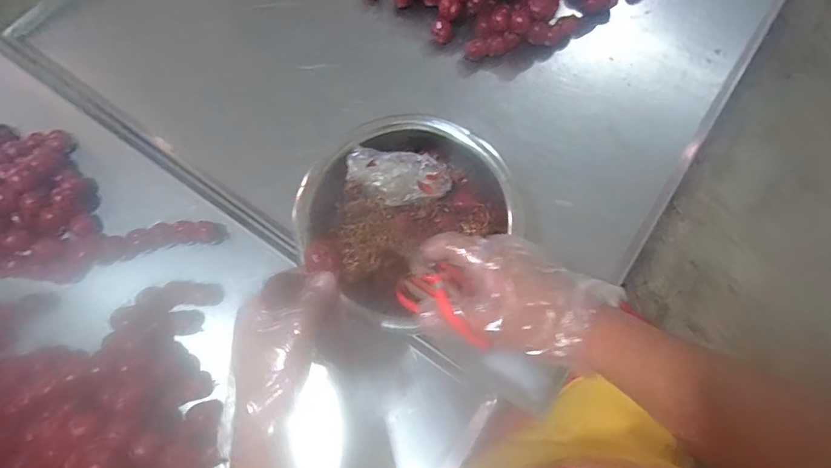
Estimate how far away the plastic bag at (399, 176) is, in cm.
61.7
